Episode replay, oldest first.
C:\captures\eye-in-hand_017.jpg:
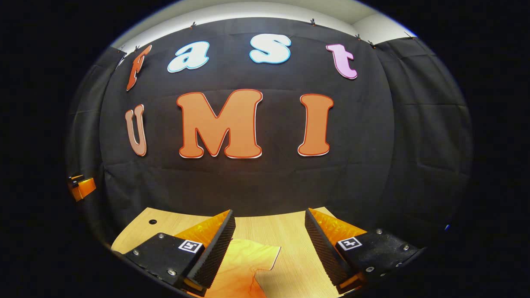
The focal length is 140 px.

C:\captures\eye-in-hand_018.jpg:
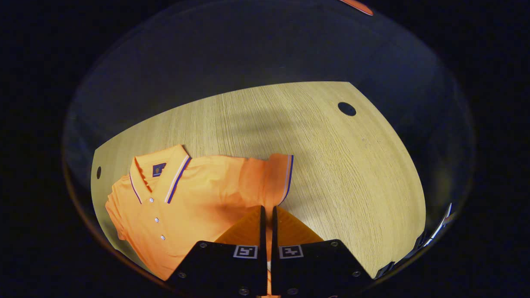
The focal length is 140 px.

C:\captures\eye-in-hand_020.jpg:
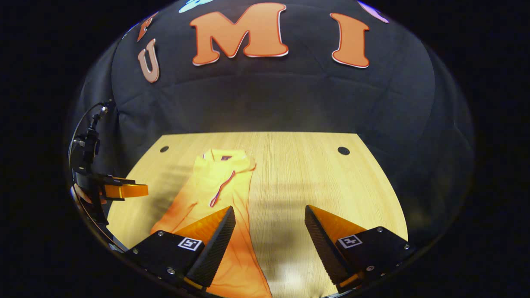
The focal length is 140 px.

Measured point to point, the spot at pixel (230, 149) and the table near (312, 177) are 359mm apart.
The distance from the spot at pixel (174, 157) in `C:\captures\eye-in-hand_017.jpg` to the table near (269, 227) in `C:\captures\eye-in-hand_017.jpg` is 588mm.
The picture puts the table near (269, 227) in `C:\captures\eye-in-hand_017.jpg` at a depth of 573mm.
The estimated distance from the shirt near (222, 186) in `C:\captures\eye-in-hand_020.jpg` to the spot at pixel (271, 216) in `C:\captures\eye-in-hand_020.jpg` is 177mm.
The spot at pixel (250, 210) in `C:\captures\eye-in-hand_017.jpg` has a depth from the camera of 655mm.
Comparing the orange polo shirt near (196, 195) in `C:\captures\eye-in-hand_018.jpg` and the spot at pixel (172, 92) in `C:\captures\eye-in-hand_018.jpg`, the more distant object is the spot at pixel (172, 92) in `C:\captures\eye-in-hand_018.jpg`.
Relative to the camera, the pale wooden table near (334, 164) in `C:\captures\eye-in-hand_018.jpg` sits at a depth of 240mm.
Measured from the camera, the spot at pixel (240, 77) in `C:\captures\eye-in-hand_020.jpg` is 468mm away.
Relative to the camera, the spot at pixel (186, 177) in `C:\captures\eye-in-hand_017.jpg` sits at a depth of 573mm.
